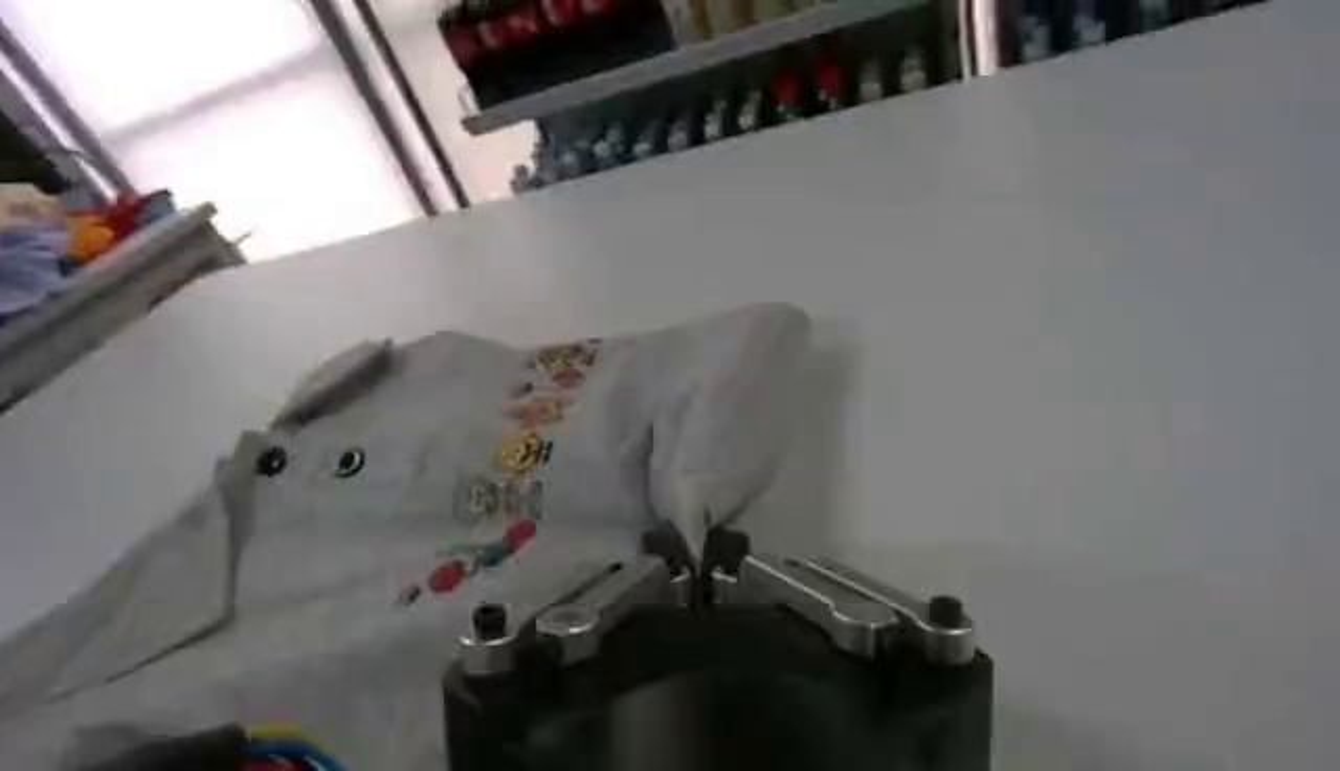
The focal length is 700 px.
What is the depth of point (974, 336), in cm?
26.5
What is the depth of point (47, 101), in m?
2.438
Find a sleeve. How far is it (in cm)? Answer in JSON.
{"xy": [733, 355], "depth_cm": 26.2}
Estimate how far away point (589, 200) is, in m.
0.536
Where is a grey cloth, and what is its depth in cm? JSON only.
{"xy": [463, 466], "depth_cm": 28.5}
